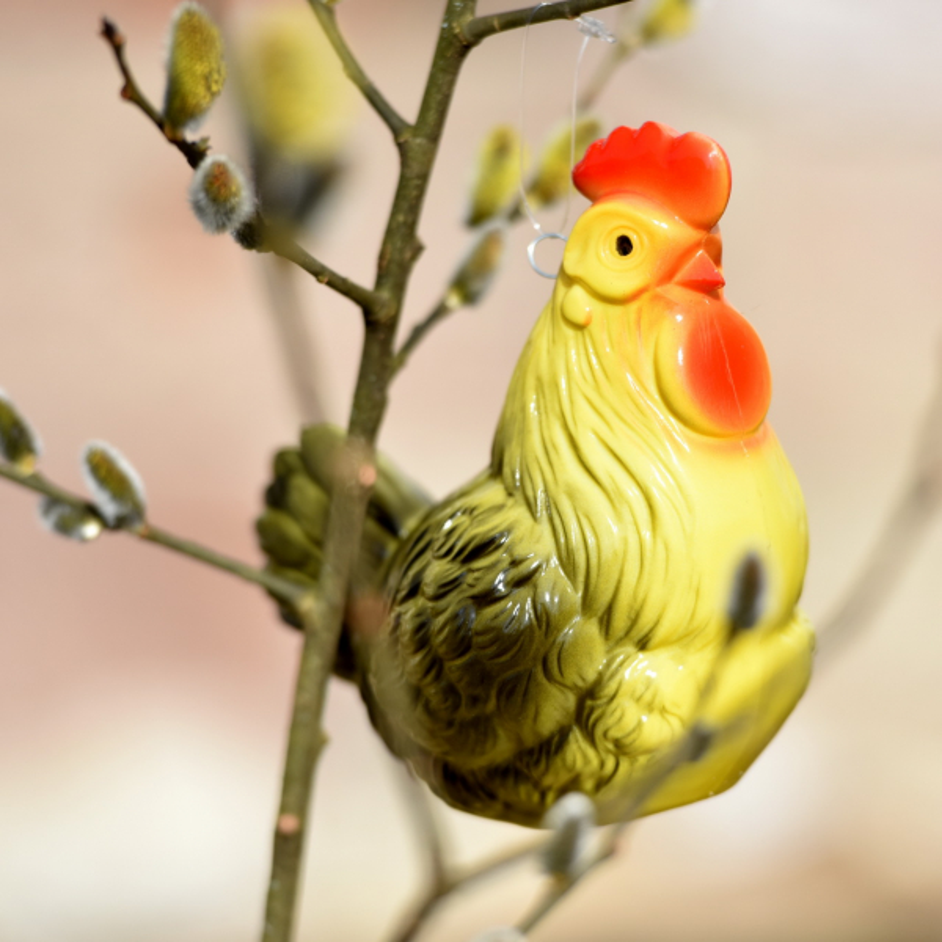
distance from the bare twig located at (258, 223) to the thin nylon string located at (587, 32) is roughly 0.048m
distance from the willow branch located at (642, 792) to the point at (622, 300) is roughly 0.060m
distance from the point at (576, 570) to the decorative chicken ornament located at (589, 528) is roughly 0.005m
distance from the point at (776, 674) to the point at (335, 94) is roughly 0.081m
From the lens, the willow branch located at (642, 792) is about 0.170m away.
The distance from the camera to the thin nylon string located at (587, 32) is 0.203m.
